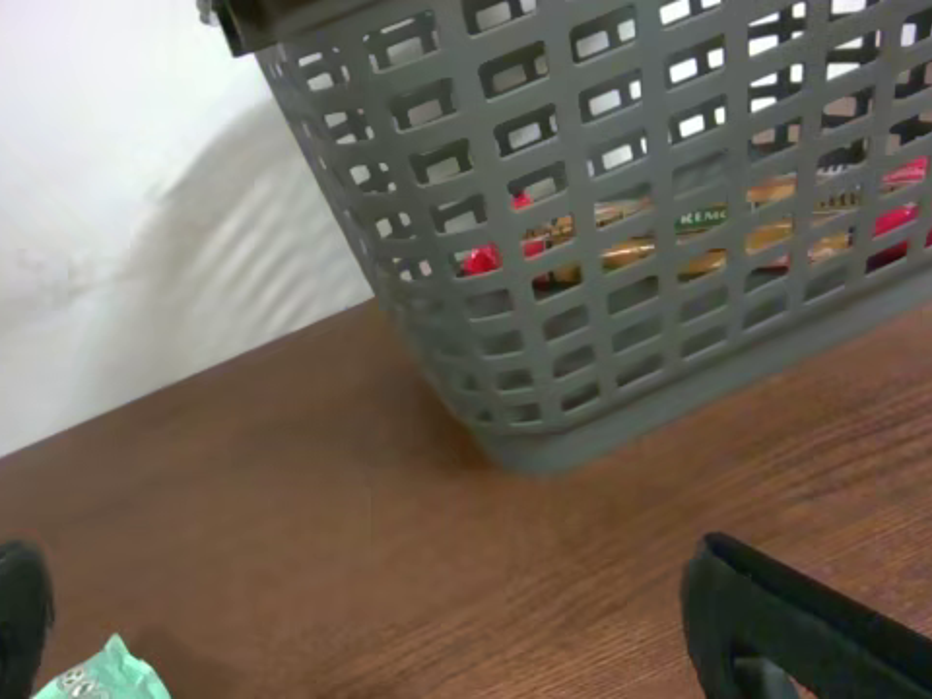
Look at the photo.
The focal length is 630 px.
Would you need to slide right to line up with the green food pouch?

No

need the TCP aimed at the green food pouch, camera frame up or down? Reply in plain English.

Shift down.

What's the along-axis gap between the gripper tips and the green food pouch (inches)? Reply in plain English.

5.4 inches more.

